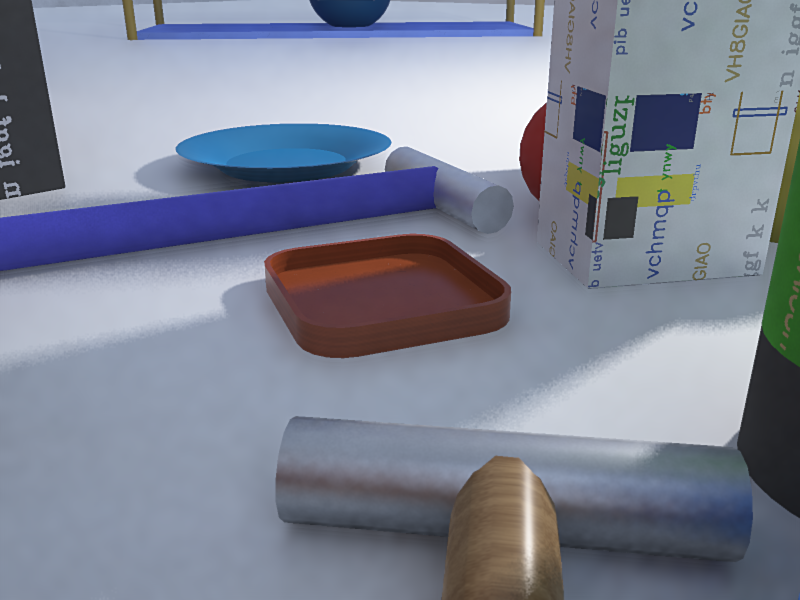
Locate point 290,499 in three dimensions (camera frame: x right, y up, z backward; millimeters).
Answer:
(-27, -48, -183)

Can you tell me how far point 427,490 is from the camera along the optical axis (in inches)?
7.02

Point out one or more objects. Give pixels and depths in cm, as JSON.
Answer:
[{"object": "plate", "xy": [284, 150], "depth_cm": 58.7}]

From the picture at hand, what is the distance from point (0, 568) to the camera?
18.2 cm

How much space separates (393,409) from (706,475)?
10.3cm

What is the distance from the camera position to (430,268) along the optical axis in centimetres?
35.6

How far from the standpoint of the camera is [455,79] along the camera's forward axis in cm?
100.2

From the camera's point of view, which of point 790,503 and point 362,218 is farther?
point 362,218

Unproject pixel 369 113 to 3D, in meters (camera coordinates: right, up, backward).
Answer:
(-0.031, 0.188, -0.763)

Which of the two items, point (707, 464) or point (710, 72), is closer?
point (707, 464)

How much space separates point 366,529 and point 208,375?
10.3 centimetres

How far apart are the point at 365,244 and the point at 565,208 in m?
0.096

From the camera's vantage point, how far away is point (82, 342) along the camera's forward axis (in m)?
0.292

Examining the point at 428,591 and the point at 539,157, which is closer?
the point at 428,591

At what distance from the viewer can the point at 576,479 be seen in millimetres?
175

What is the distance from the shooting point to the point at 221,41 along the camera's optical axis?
1.557m

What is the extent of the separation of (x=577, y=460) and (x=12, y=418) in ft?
0.585

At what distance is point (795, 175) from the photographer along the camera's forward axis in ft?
0.630
